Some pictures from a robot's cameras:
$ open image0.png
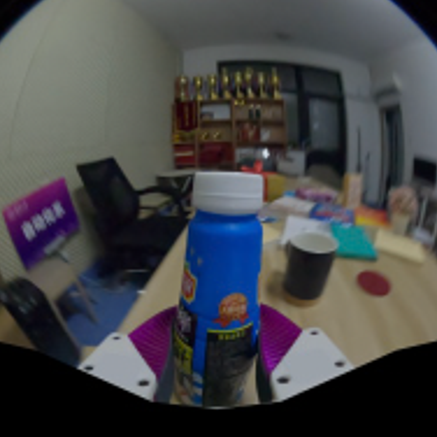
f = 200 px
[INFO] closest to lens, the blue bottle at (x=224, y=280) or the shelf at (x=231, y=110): the blue bottle
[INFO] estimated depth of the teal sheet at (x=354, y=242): 46 centimeters
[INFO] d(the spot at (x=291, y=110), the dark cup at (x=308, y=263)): 345 centimeters
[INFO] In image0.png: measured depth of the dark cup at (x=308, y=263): 28 centimeters
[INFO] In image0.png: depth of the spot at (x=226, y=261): 8 centimeters
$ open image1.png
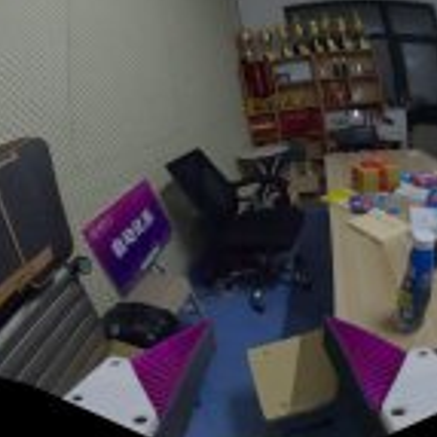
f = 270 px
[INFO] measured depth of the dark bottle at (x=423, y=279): 36 centimeters
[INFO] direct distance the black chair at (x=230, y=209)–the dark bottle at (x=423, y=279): 153 centimeters
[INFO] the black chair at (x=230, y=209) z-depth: 186 centimeters
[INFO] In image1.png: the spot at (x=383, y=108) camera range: 269 centimeters
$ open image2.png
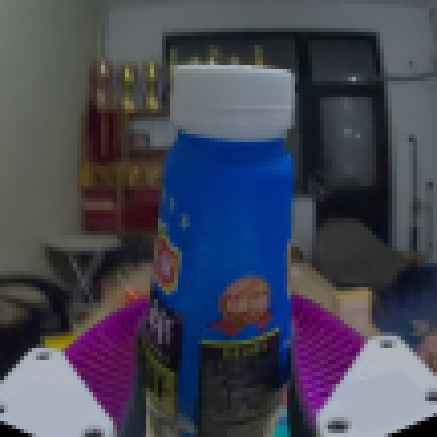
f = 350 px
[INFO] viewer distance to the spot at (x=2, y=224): 196 centimeters
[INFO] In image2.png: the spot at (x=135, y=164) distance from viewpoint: 309 centimeters
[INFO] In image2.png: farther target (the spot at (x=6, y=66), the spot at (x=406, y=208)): the spot at (x=406, y=208)
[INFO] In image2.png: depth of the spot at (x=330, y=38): 325 centimeters
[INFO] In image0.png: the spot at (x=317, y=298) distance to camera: 29 centimeters
